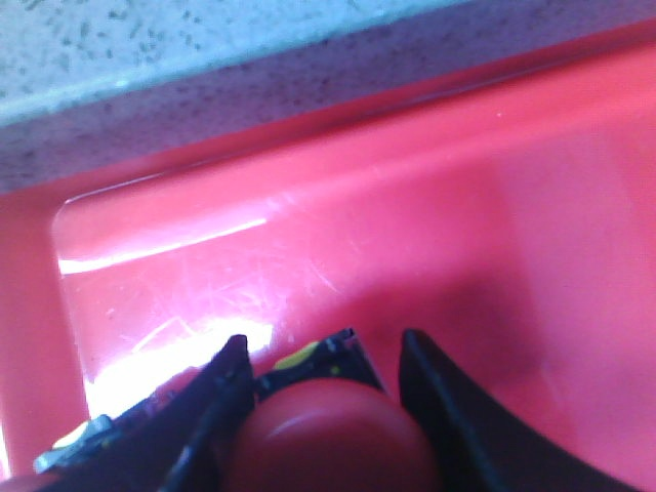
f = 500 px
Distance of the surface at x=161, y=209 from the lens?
18.3 cm
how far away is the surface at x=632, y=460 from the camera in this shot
17.1 cm
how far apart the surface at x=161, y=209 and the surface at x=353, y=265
7.2 cm
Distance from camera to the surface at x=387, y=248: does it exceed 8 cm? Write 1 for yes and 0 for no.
1
